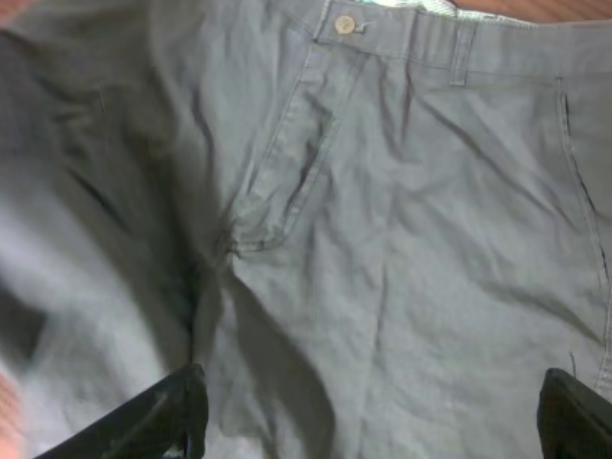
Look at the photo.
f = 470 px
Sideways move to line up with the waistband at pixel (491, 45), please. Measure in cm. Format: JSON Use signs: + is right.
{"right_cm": 8}
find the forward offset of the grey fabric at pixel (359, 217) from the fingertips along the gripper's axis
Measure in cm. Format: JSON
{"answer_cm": 24}
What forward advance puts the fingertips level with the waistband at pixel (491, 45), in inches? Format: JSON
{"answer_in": 12}
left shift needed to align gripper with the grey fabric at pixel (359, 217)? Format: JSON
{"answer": true}
